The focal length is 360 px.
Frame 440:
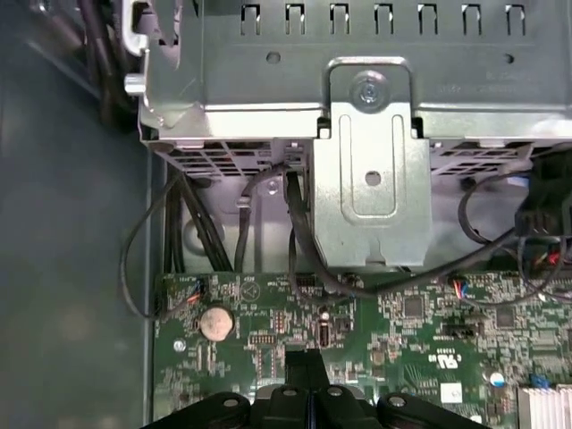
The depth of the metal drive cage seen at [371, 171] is 15 cm.
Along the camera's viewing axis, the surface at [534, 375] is 22 cm out.
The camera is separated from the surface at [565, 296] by 22 cm.
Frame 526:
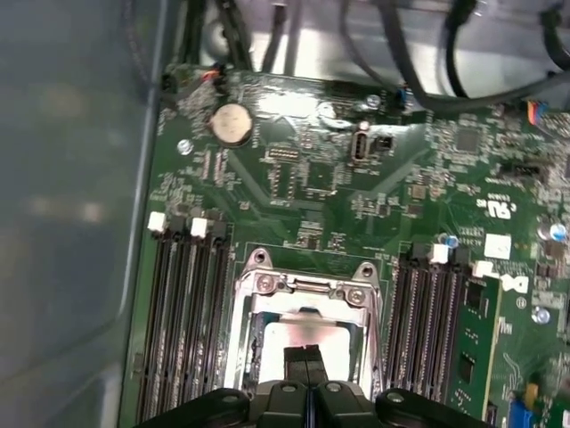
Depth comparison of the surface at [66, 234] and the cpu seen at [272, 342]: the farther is the cpu seen at [272, 342].
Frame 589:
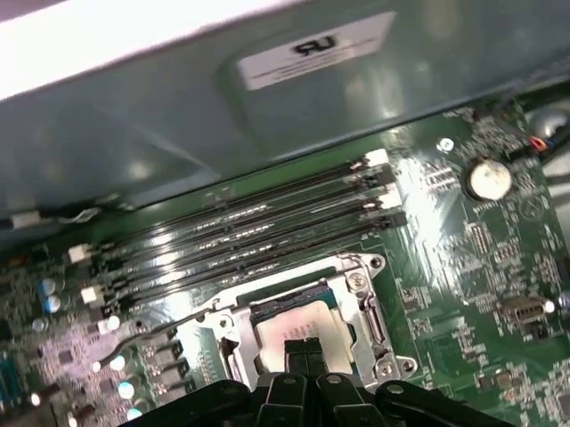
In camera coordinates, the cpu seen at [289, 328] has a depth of 17 cm.
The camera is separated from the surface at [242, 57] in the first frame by 15 cm.
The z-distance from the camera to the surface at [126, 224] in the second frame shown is 17 cm.
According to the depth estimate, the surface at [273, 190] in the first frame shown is 24 cm from the camera.
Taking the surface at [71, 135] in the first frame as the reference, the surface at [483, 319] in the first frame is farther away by 8 cm.
